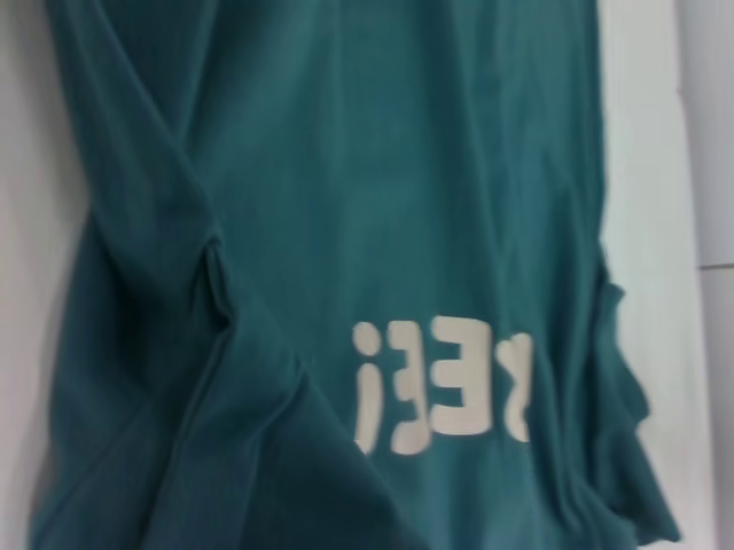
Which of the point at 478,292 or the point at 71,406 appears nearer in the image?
the point at 71,406

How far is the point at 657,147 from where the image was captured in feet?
2.28

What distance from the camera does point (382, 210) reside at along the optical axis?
0.957 feet

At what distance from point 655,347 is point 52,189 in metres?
0.57

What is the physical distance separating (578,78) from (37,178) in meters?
0.42

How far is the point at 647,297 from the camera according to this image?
618 millimetres

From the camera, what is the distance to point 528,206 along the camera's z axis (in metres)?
0.41

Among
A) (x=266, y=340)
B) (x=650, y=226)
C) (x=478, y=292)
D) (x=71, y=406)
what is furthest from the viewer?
(x=650, y=226)

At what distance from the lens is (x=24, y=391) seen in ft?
0.56

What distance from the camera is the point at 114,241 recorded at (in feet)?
0.58

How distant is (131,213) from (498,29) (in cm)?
29.1

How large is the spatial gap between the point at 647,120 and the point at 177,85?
585 millimetres

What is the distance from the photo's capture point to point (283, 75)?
0.24m

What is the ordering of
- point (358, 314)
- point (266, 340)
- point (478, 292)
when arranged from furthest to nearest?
point (478, 292), point (358, 314), point (266, 340)

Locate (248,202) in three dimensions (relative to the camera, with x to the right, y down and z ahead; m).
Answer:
(-0.036, -0.025, 0.227)

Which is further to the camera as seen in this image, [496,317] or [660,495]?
[660,495]

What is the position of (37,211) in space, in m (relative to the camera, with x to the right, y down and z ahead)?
(-0.081, -0.017, 0.177)

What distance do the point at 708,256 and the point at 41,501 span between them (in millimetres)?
805

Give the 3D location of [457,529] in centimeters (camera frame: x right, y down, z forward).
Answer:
(4.3, 11.2, 31.4)

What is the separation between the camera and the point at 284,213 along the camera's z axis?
0.24m

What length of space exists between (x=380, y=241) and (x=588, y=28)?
13.22 inches

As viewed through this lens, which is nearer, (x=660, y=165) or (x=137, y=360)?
(x=137, y=360)

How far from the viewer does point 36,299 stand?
0.17 m
